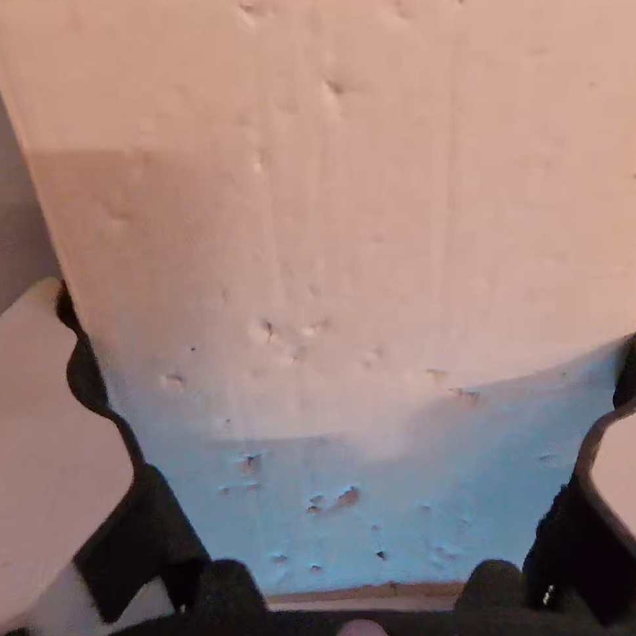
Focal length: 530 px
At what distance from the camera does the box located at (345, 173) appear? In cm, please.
8.2

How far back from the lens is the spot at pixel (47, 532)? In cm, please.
6.8

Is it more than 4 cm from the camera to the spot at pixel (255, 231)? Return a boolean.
True

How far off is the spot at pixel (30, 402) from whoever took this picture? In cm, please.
8.7

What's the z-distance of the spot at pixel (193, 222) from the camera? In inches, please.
3.5

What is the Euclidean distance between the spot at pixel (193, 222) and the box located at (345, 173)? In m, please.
0.027

